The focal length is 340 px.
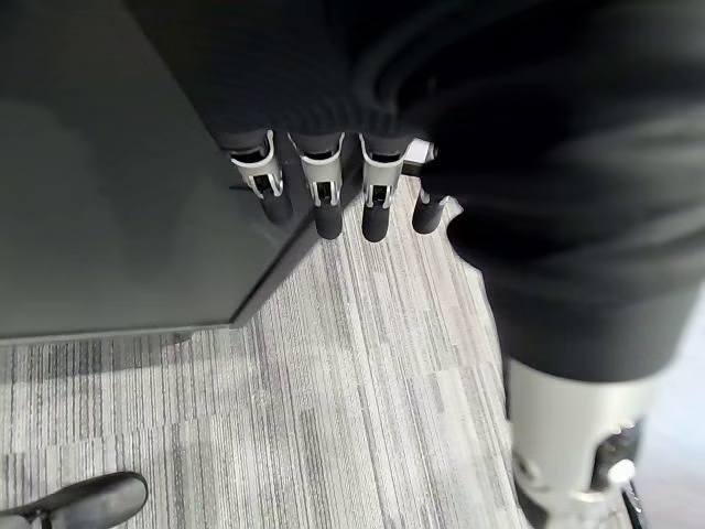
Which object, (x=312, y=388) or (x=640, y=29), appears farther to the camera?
(x=312, y=388)

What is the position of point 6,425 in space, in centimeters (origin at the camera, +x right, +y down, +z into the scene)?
(-47.3, 18.8, 45.5)

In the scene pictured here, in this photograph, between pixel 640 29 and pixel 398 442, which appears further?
pixel 398 442

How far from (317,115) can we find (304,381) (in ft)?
2.12

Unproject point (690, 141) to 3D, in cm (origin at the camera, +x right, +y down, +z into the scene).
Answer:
(4.8, -2.1, 4.8)

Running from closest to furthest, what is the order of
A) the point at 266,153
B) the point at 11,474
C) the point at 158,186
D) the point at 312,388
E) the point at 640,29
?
1. the point at 640,29
2. the point at 266,153
3. the point at 158,186
4. the point at 11,474
5. the point at 312,388

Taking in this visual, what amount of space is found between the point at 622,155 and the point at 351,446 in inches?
28.18

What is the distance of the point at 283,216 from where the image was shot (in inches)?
6.10

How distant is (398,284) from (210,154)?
2.409 ft

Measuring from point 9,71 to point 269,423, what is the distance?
0.61 metres

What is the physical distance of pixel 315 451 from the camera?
64.1cm

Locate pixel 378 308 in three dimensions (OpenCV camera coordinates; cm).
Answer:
(5.2, 5.1, 81.3)

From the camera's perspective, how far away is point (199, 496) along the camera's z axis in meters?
0.53

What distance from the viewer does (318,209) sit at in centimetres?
16.3

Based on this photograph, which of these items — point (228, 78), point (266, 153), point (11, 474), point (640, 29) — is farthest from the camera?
point (11, 474)

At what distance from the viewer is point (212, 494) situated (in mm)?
541

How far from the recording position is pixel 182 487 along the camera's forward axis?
1.723ft

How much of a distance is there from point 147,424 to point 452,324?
26.94 inches

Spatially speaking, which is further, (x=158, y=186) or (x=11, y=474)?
(x=11, y=474)

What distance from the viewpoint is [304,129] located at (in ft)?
0.28

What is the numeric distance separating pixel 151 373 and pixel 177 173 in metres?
0.52

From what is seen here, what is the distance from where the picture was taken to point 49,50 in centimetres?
9.2

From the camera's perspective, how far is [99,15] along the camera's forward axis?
0.287 ft
